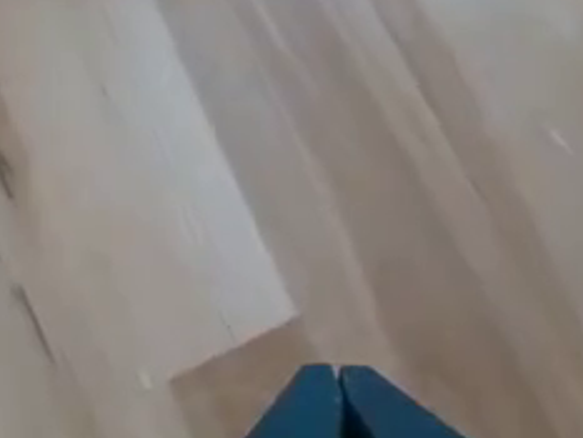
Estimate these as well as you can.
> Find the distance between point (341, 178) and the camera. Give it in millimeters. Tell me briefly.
Its depth is about 175 millimetres.
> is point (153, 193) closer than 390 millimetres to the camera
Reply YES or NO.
YES
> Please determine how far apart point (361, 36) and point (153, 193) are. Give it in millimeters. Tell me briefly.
About 58 millimetres.
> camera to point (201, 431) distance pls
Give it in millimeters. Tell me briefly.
It's about 172 millimetres away.
